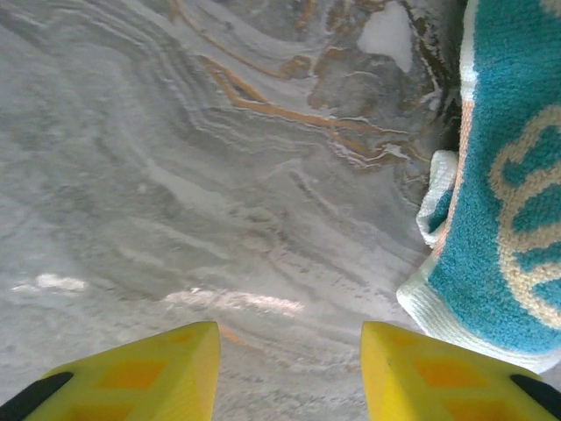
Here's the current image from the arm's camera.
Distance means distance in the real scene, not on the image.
[INFO] spatial distance point column 100, row 224 to point column 401, row 44: 10.8 centimeters
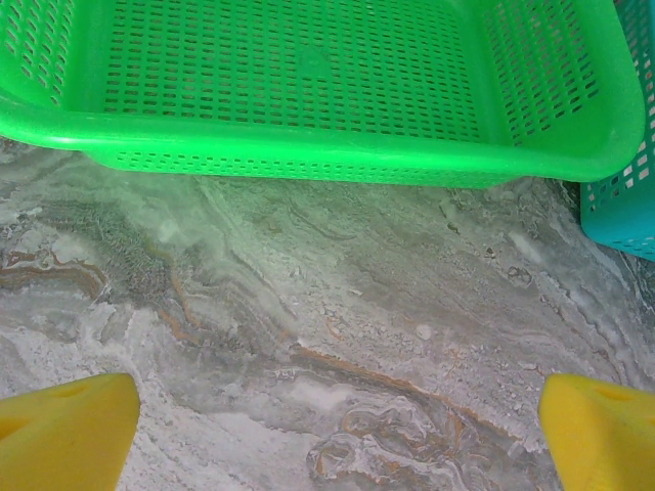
[INFO] spatial distance point column 428, row 109 to point column 304, row 328: 19.8 centimeters
